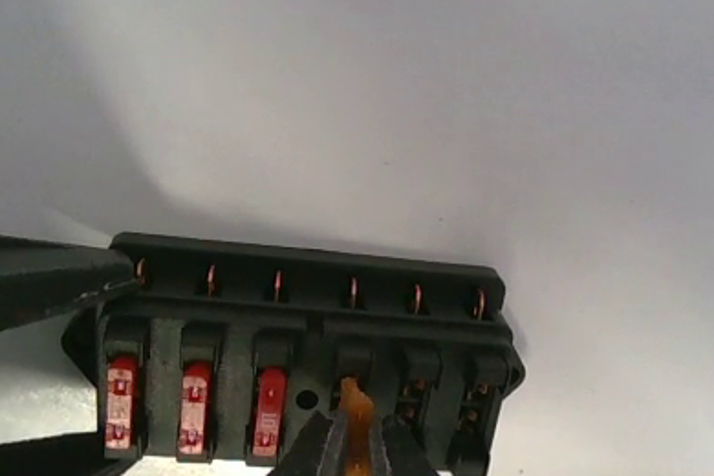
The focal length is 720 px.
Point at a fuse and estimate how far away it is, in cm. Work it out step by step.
Location: (194, 383)
Opposite edges: (191, 454), (198, 362)
Apparent size = √((198 − 191)² + (454 − 362)²) = 92 px
Real size ≈ 2.1 cm
Depth = focal length × real size / apparent size = 720 × 2.1 / 92 = 16.4 cm
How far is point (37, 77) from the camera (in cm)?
15.3
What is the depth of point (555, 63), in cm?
16.1
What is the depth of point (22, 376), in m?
0.18
